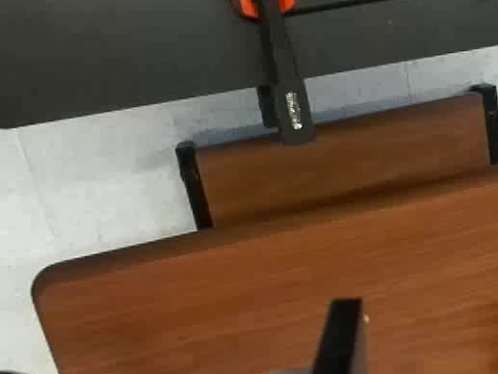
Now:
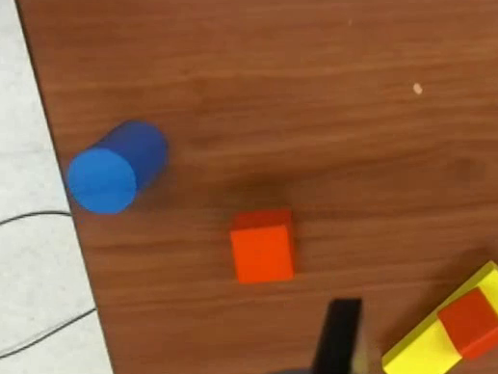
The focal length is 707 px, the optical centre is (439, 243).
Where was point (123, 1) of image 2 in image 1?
[126, 297]
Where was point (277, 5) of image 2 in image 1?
[249, 279]
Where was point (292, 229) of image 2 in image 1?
out of view
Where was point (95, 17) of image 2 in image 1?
[104, 313]
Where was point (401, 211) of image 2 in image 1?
out of view
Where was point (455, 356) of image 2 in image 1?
out of view
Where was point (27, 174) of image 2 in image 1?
out of view
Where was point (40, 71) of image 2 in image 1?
[60, 359]
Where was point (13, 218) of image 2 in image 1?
out of view
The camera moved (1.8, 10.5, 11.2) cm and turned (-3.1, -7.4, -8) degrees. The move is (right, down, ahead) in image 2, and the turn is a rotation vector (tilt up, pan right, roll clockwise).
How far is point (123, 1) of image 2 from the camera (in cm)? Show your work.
Same point in image 1: (126, 297)
Lens distortion: small
With the camera's turn undone = (126, 297) rotated by (3.1, 7.4, 8) degrees = (228, 221)
Shift in y = 221 − 1 = 220 px
Pixels from centre = 221 − 243 = -22 px
Depth = (focal length × move down − pixels from centre × move ahead) ÷ shift = (707 × 10.5 − (-22) × 11.2) ÷ 220 = (7423.5 − (-246.4)) ÷ 220 = 7669.9 ÷ 220 = 34.9 cm
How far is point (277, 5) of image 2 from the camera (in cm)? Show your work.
Same point in image 1: (249, 279)
Lens distortion: small
With the camera's turn undone = (249, 279) rotated by (3.1, 7.4, 8) degrees = (344, 221)
Shift in y = 221 − 5 = 216 px
Pixels from centre = 221 − 243 = -22 px
Depth = (focal length × move down − pixels from centre × move ahead) ÷ shift = (707 × 10.5 − (-22) × 11.2) ÷ 216 = (7423.5 − (-246.4)) ÷ 216 = 7669.9 ÷ 216 = 35.5 cm
